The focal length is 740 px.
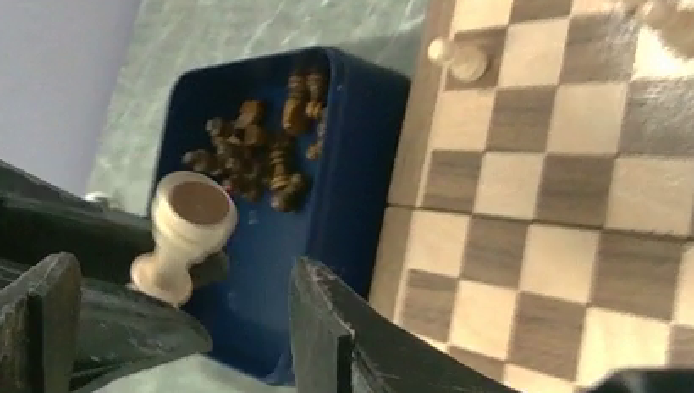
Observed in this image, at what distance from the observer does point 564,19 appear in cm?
33.2

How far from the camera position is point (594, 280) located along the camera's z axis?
300 millimetres

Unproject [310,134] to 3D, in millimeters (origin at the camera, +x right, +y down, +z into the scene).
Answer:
(-25, -41, 484)

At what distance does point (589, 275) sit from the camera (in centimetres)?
30.2

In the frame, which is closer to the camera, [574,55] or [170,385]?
[574,55]

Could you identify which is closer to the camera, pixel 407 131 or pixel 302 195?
pixel 407 131

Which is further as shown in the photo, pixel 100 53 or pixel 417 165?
pixel 100 53

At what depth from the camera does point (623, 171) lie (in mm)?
300

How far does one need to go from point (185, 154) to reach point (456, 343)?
0.239 metres

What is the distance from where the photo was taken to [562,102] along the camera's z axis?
325 millimetres

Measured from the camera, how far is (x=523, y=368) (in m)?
0.314

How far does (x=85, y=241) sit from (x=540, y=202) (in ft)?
0.670

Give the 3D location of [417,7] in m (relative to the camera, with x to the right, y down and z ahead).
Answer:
(0.039, -0.109, 0.436)

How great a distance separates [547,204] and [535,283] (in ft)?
0.108

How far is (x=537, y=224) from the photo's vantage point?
0.322 m

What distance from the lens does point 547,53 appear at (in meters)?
0.335

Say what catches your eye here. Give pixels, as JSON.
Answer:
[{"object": "navy tray", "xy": [278, 287]}]

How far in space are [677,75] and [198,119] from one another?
0.329m
